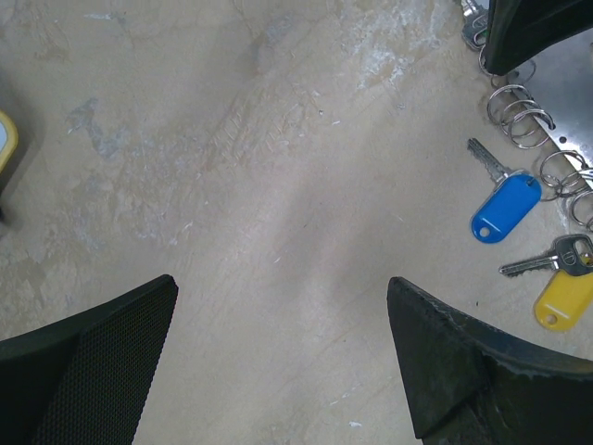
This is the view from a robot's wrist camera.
camera depth of the spot at (256, 25) (inches): 10.4
the spot at (496, 368) depth (inches): 2.7
the spot at (118, 56) depth (inches): 11.4
measured distance the spot at (417, 221) to the spot at (256, 25) (inches): 7.2
farthest of the spot at (130, 23) and the spot at (417, 221): spot at (130, 23)
depth reading for the spot at (40, 73) (inches): 12.0
depth at the spot at (165, 87) (inches): 11.0
